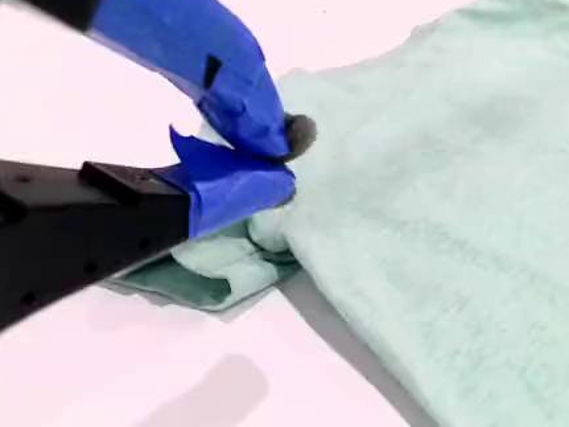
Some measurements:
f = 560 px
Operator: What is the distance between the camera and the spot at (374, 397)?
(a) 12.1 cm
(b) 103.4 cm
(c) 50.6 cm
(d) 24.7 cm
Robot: (a)
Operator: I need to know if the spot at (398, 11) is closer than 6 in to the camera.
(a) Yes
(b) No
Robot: (b)
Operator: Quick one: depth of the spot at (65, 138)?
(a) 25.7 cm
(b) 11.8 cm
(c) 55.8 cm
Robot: (a)
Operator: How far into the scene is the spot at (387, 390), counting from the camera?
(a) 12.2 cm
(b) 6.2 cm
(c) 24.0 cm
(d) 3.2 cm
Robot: (a)
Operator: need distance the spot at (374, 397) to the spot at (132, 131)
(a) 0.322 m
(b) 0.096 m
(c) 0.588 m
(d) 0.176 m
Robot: (d)
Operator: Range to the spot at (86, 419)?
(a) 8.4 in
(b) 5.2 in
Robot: (b)
